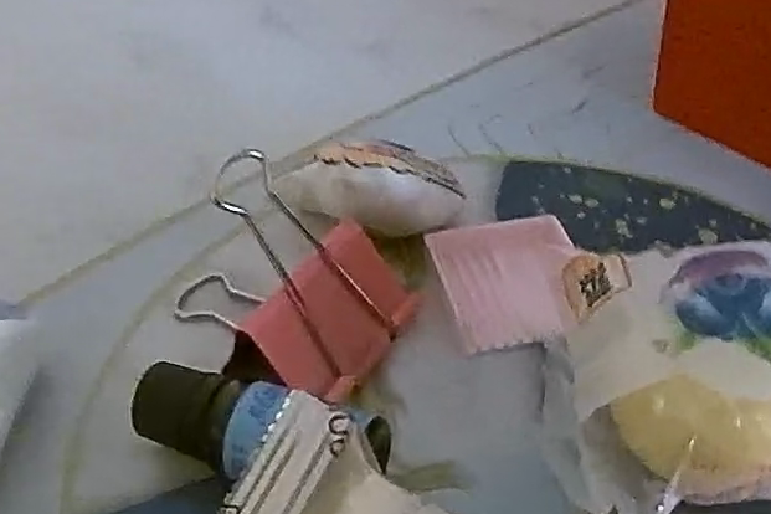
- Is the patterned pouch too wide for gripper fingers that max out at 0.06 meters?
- No
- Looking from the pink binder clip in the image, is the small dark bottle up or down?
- Down
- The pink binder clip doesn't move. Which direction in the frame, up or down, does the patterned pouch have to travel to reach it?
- Down
